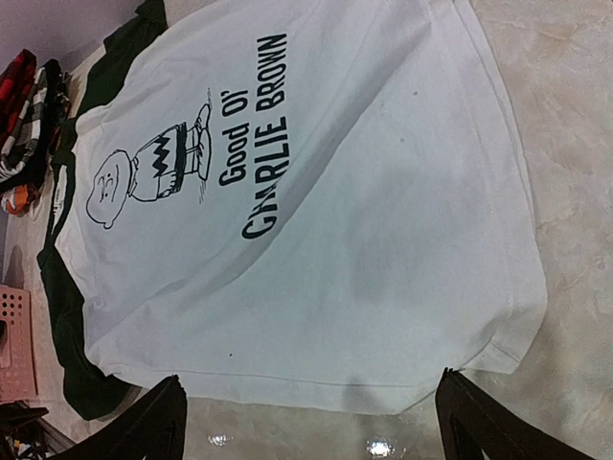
Q: Camera-to-point (136, 344) range?
A: 26.2 centimeters from the camera.
Q: What depth would a depth sensor at the camera report for point (465, 291)?
A: It's roughly 18.5 centimeters from the lens.
Q: Which is closer to the camera if you compare point (171, 173) and point (423, 445)?
A: Point (423, 445) is closer.
Q: Estimate the distance between the camera and point (528, 239).
A: Point (528, 239) sits about 17.4 centimeters away.
Q: In this photo, does point (561, 245) lie less than 30 centimeters from the point the shot was taken from? Reply YES or NO.
A: YES
Q: How far back from the lens is point (290, 353)?
A: About 22.2 centimeters from the camera.
